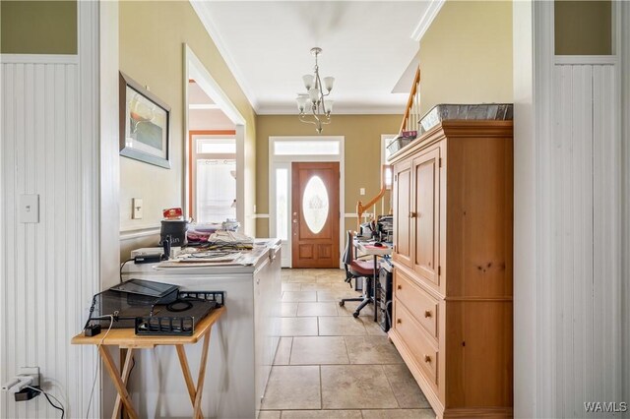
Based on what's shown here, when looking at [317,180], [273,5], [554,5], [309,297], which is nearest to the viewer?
[554,5]

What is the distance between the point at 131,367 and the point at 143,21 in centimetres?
199

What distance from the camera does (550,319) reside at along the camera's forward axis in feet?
4.51

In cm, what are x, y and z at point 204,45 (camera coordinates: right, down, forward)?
(-108, -159, 288)

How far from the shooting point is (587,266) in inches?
54.6

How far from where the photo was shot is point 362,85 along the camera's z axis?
4.62 metres

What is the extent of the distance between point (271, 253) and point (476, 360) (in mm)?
1402

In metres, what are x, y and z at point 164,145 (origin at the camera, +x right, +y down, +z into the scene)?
(-1.06, -0.46, 2.09)

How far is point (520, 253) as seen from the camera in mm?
1444

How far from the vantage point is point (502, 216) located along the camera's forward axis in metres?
1.52

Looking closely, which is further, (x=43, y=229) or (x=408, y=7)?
(x=408, y=7)

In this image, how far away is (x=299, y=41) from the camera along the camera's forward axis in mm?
3328

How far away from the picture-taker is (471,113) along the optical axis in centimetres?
157

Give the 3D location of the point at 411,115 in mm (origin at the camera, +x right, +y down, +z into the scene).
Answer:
(1237, -1199, 3783)

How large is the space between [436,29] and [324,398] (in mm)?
3234

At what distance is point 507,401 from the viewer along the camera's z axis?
153cm

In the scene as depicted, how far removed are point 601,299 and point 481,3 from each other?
6.65 feet

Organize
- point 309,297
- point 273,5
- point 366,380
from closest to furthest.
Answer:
point 366,380 < point 273,5 < point 309,297

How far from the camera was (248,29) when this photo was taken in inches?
121

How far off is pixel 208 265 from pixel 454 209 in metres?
1.29

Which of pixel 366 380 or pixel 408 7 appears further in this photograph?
pixel 408 7

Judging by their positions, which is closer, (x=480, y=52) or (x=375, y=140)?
(x=480, y=52)

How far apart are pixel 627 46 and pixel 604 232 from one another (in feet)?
2.80
